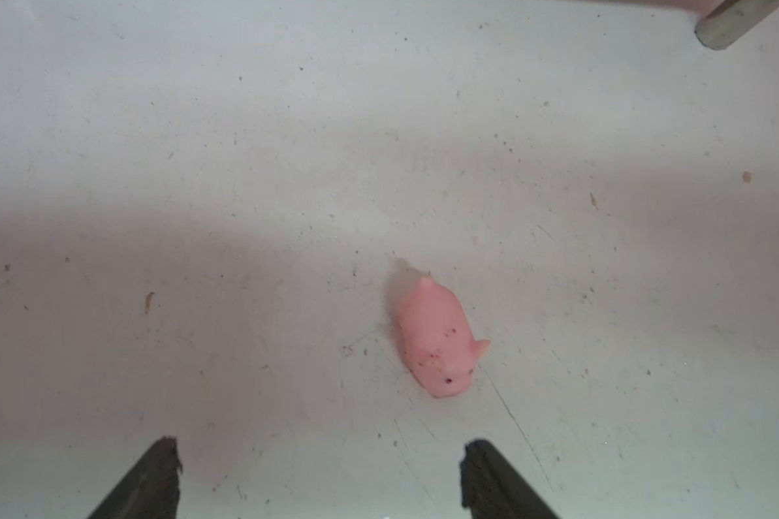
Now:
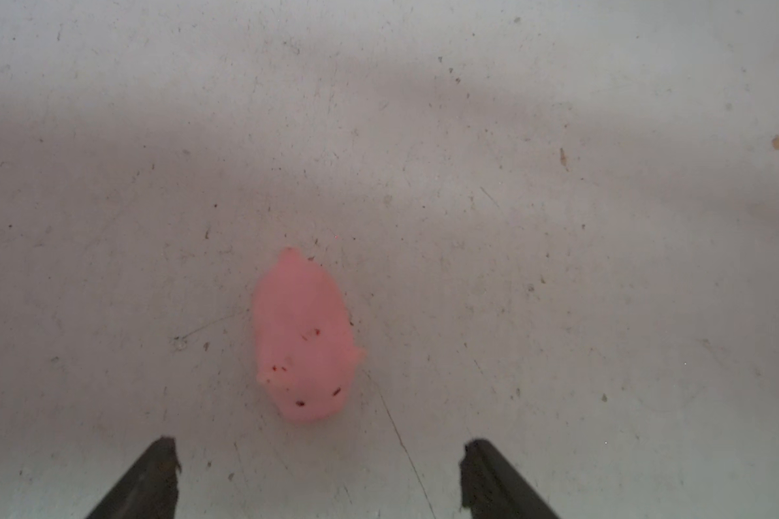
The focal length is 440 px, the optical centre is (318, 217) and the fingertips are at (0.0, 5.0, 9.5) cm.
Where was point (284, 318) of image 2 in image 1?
[431, 321]
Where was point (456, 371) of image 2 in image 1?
[540, 359]
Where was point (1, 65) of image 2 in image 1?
[200, 165]
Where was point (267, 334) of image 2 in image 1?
[420, 333]
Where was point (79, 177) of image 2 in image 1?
[262, 238]
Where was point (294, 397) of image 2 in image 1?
[445, 376]
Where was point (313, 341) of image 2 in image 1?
[452, 336]
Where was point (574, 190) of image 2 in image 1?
[605, 223]
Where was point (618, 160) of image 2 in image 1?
[632, 199]
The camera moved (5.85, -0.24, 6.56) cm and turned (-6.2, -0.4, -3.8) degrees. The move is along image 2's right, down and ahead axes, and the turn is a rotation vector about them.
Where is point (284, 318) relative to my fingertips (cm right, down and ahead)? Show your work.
Match in image 1: (431, 321)
Lens distortion: small
With the camera's turn undone = (431, 321) rotated by (6.2, 0.4, 3.8) degrees = (427, 279)
Parallax in x = 427 - 284 = 143 px
Pixels from centre = 427 - 318 = 109 px
Depth = (focal length · move right - pixels from centre · move ahead) / parallax = (440 · 5.85 - 109 · 6.56) / 143 = (2574 - 715.04) / 143 = 1858.96 / 143 = 13.0 cm
Right of the camera ≈ -1.0 cm
Down from the camera ≈ 2.8 cm
From the fingertips = (right, down, depth) - fingertips = (-1.0, 2.8, 13.0) - (0.0, 5.0, 9.5) = (-1.0, -2.2, 3.5) cm
Between the fingers? no
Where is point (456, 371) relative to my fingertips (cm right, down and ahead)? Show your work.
Match in image 1: (540, 359)
Lens distortion: small
With the camera's turn undone = (540, 359) rotated by (6.2, 0.4, 3.8) degrees = (529, 322)
Parallax in x = 529 - 456 = 73 px
Pixels from centre = 529 - 318 = 211 px
Depth = (focal length · move right - pixels from centre · move ahead) / parallax = (440 · 5.85 - 211 · 6.56) / 73 = (2574 - 1384.16) / 73 = 1189.84 / 73 = 16.3 cm
Right of the camera ≈ 5.1 cm
Down from the camera ≈ 5.4 cm
From the fingertips = (right, down, depth) - fingertips = (5.1, 5.4, 16.3) - (0.0, 5.0, 9.5) = (5.1, 0.4, 6.8) cm
Between the fingers? no
